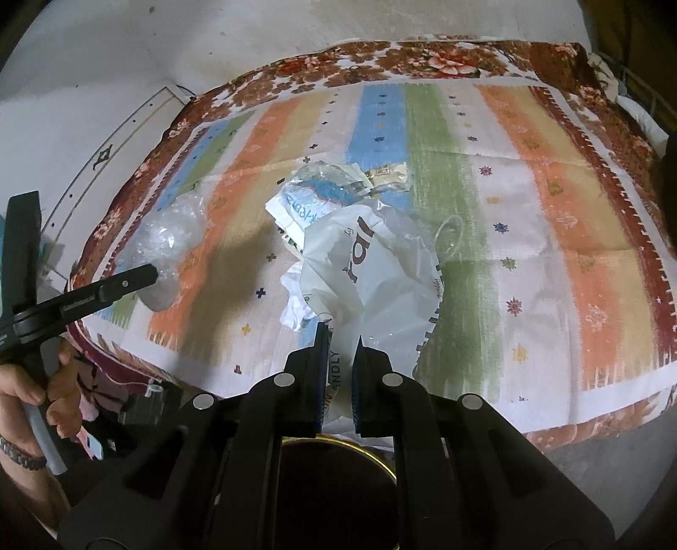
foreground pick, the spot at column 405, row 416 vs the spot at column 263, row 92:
The spot at column 405, row 416
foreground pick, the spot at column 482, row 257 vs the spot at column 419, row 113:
The spot at column 482, row 257
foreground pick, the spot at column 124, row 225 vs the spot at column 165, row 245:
The spot at column 165, row 245
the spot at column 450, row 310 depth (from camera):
27.1 cm
